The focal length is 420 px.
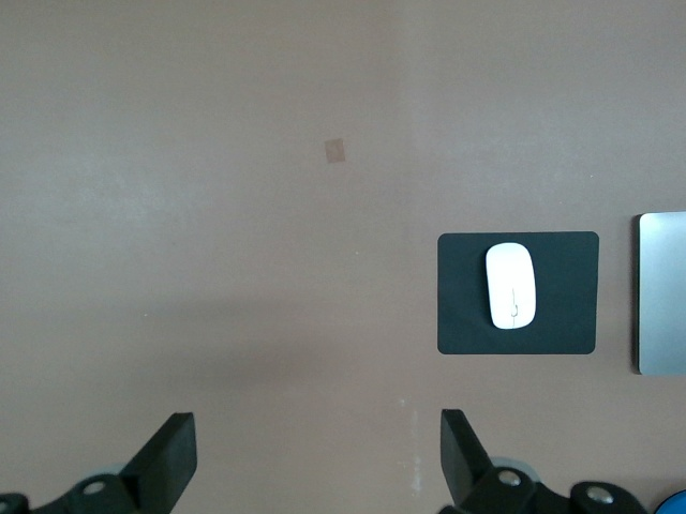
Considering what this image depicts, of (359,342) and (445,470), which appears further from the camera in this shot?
(359,342)

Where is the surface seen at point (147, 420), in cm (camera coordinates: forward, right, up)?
(59.2, -28.6, -22.8)

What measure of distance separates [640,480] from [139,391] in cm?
70.3

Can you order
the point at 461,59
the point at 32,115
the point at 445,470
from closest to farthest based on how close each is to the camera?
1. the point at 445,470
2. the point at 461,59
3. the point at 32,115

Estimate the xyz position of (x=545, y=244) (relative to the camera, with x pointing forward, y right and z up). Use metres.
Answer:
(0.541, 0.260, 0.022)

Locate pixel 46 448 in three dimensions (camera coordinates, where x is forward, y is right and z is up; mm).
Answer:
(604, -440, -274)

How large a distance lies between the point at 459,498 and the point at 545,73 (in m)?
0.551

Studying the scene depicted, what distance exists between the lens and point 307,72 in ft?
1.764

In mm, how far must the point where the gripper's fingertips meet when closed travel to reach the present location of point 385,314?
400

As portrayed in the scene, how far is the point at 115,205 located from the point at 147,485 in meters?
0.541

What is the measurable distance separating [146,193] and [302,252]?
22.9cm

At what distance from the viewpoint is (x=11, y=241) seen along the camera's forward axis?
1.904ft

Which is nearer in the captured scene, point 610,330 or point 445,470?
point 445,470

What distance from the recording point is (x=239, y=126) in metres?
0.548

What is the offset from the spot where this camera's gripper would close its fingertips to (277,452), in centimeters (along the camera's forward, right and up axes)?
(42.1, -8.8, -20.8)

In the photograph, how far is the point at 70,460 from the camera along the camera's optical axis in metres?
0.604

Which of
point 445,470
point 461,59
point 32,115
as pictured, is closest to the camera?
point 445,470

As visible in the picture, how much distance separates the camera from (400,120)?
537mm

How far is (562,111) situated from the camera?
52.5 centimetres

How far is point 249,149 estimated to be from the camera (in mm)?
550

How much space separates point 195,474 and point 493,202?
22.21 inches

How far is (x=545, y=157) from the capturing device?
0.531m

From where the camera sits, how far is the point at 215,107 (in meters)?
0.548

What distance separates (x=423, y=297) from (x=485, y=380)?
14.2cm

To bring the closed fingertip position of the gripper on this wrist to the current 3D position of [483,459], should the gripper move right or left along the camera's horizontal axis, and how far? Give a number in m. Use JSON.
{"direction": "right", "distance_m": 0.049}

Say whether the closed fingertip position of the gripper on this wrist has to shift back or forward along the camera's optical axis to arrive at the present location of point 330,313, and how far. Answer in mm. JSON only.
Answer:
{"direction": "forward", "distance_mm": 399}

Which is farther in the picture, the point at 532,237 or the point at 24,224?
the point at 24,224
